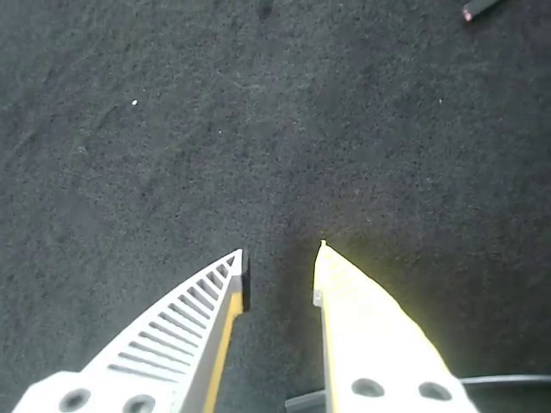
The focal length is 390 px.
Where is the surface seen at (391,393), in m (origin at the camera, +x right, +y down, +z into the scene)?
(0.022, 0.034, 0.070)

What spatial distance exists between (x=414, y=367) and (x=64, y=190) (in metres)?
0.148

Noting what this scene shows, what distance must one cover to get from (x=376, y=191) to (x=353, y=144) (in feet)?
0.061

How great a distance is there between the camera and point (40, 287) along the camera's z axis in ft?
0.541

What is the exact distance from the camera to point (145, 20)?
6.28 inches

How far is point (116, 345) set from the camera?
0.093m

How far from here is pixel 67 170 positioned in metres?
0.165

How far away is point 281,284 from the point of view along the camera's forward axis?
5.58 inches

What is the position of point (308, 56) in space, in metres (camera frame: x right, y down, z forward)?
(0.015, -0.053, 0.143)

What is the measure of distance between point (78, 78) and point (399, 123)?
131mm

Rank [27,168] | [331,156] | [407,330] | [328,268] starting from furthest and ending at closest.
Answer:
1. [27,168]
2. [331,156]
3. [328,268]
4. [407,330]

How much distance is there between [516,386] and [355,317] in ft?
0.239

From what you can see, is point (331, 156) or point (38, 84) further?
point (38, 84)

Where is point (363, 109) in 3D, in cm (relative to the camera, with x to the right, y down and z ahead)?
(3.4, -3.2, 13.8)

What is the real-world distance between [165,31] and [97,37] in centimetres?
3.1

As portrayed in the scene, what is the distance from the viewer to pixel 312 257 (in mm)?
140

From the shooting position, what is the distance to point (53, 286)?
163 mm

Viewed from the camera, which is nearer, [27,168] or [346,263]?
[346,263]

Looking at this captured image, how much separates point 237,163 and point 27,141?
0.313 feet

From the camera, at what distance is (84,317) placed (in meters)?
0.160

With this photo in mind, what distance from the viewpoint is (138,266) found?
155mm

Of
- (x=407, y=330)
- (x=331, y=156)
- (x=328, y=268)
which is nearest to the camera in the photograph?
(x=407, y=330)

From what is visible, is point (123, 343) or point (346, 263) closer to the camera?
point (123, 343)
